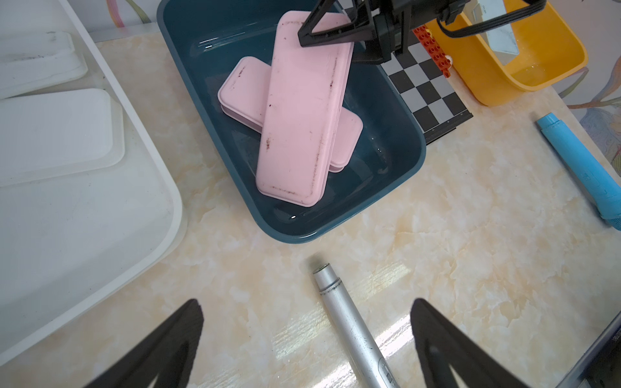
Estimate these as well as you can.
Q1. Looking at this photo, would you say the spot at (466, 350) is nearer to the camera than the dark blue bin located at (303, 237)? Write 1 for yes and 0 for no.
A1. 1

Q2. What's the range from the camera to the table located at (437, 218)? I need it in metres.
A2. 0.346

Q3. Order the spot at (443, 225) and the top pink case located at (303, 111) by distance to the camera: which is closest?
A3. top pink case located at (303, 111)

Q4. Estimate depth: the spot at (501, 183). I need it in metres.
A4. 0.390

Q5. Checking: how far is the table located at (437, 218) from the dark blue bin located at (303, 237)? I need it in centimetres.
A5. 24.2

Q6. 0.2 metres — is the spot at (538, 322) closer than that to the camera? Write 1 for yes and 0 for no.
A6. 0

